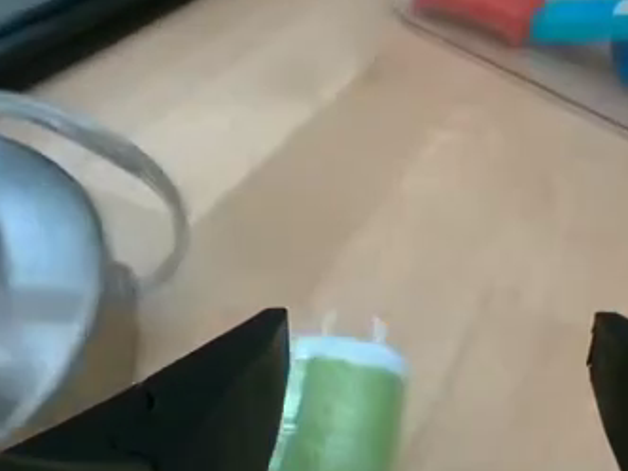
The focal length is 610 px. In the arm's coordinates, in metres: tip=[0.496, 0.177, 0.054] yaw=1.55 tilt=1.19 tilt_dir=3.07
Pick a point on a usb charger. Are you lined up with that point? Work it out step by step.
Usb charger: at (333, 432)
Where the gripper would land if lowered straight down: (407, 435)
Error right in the image ≈ -0.016 m
Error up in the image ≈ -0.003 m
Image right, in the arm's axes = (cos(yaw), sin(yaw)) = (cos(1.55), sin(1.55)) = (0.021, 1.000)
Image up, in the arm's axes = (-sin(yaw), cos(yaw)) = (-1.000, 0.021)
Move = error right * image right + error up * image up = -0.016 * (0.021, 1.000) + (-0.003) * (-1.000, 0.021) = (0.003, -0.016) m
Goal = tip + move = (0.496, 0.177) + (0.003, -0.016) = (0.499, 0.161) m
Length of the move = sqrt(0.003^2 + (-0.016)^2) = 0.016 m
Lined up (within 0.02 m)? 0.016 < 0.02, so yes
